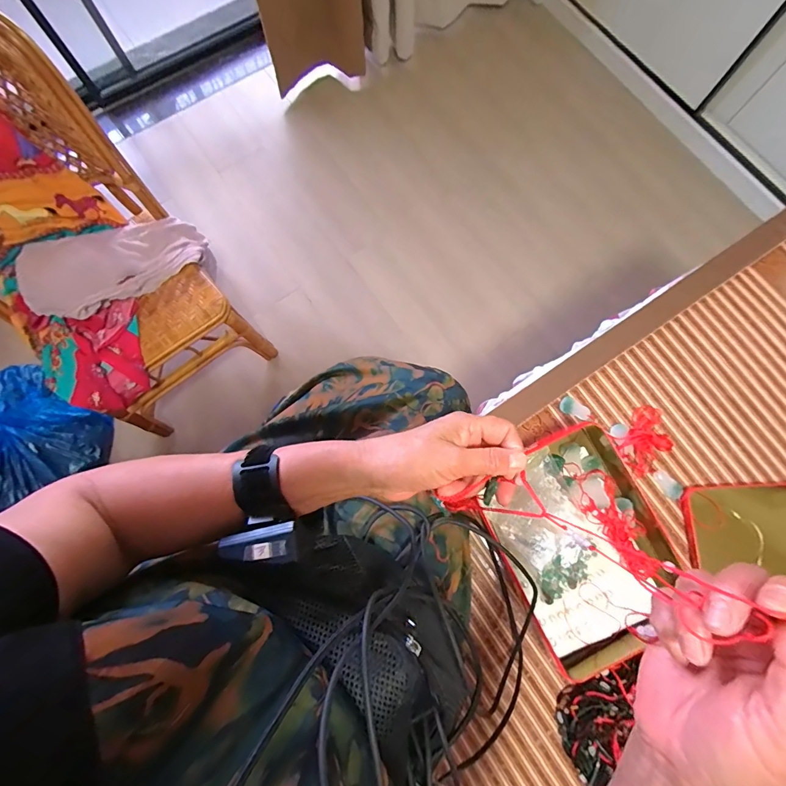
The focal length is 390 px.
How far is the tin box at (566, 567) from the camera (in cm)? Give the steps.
Edges: (532, 444), (635, 651)
Real size: about 28.4 cm
Size in the image = sqrt((635 - 532)^2 + (651 - 444)^2) = 231 px
Depth = focal length * real size / size in the image = 390 * 28.4 / 231 = 47.9 cm
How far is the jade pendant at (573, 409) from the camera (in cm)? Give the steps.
Edges: (560, 400), (591, 419)
Real size: about 4.9 cm
Size in the image = sqrt((591 - 560)^2 + (419 - 400)^2) = 36 px
Depth = focal length * real size / size in the image = 390 * 4.9 / 36 = 53.1 cm
